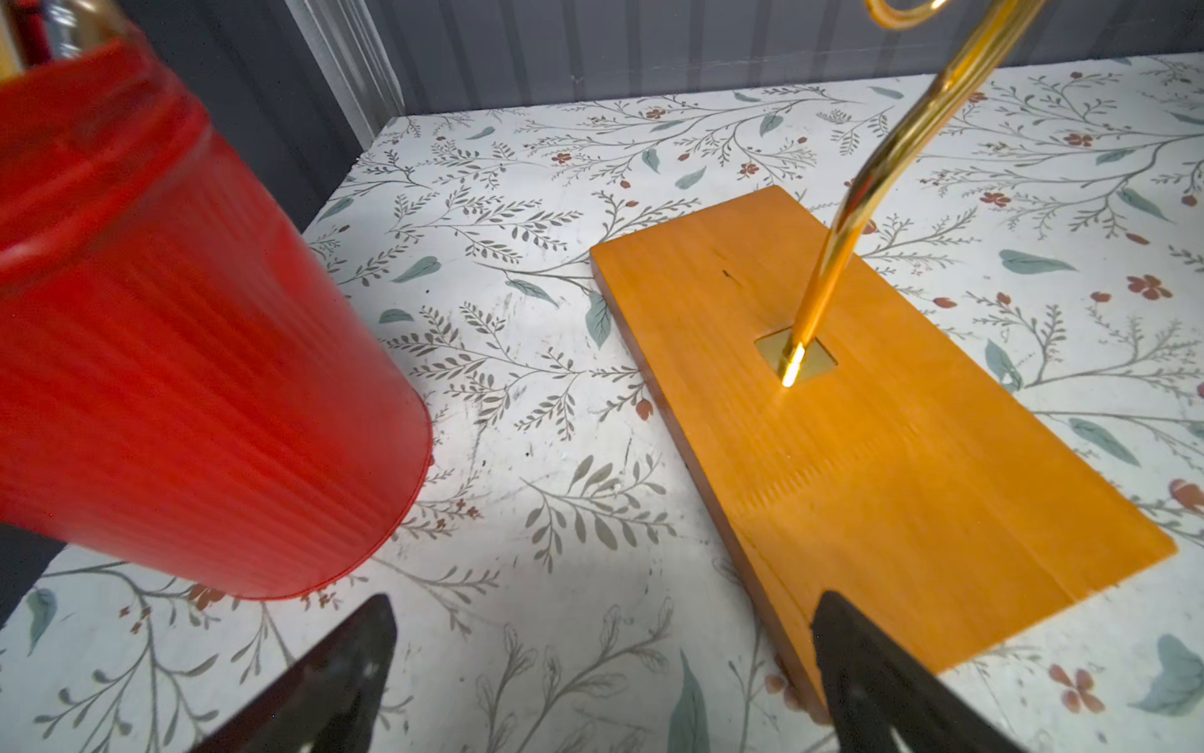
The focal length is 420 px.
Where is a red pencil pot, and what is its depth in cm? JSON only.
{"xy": [215, 425], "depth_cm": 10.7}
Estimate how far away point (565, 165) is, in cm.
32.9
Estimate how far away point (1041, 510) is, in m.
0.14
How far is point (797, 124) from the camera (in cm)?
32.6
